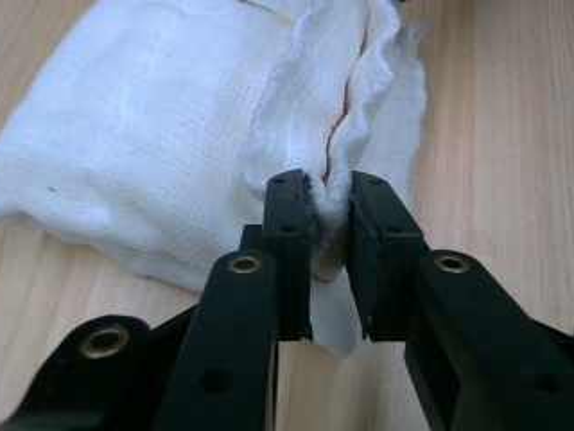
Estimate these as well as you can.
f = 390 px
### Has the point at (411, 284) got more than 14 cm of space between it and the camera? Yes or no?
No

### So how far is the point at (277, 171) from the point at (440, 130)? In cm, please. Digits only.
8.2

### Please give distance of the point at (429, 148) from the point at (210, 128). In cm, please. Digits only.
8.5

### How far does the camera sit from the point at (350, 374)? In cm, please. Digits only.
11.7

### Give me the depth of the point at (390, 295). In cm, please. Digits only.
7.9

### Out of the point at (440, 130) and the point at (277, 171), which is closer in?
point at (277, 171)

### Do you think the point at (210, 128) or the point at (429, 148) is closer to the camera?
point at (210, 128)

